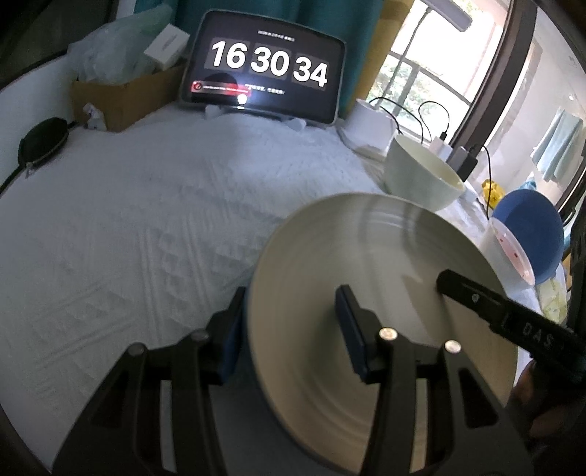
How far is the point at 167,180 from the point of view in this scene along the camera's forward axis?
168 mm

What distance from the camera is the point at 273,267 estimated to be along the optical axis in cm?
11.5

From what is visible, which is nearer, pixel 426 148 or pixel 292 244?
pixel 292 244

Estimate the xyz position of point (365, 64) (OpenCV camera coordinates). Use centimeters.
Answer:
(13.2, -30.5, 29.6)

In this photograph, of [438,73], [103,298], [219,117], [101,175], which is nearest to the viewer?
[103,298]

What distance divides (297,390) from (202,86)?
1.147ft

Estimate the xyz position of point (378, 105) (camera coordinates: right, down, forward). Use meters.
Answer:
(0.154, -0.230, 0.324)

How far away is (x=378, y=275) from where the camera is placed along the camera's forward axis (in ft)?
0.497

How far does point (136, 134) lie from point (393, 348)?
306mm

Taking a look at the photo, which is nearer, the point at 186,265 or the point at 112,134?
the point at 186,265

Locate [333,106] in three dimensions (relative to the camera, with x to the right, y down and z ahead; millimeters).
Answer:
(70, -212, 316)

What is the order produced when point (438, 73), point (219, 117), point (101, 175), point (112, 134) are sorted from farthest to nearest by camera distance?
point (438, 73) → point (219, 117) → point (112, 134) → point (101, 175)

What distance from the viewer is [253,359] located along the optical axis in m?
0.073

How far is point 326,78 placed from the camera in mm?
295

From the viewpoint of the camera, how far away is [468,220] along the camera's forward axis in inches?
12.37

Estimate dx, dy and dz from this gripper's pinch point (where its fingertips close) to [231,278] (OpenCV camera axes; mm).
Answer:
(-36, -9, 1)

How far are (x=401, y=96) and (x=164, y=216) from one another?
207.0 centimetres

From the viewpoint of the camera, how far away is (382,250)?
16.5 centimetres

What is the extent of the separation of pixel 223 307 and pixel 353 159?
26.5cm

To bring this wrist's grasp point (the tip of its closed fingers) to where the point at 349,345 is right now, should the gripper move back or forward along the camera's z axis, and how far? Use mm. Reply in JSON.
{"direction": "back", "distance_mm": 43}

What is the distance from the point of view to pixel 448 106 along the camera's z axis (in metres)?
1.444

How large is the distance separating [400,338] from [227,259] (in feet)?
0.360

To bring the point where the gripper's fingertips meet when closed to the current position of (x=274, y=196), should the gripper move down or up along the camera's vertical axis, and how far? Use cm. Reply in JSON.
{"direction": "up", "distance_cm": 6.9}

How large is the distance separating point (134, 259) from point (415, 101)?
86.53 inches

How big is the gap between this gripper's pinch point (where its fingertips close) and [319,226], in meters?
0.049

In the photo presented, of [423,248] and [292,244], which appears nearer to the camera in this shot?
[292,244]

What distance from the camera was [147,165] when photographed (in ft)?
0.570
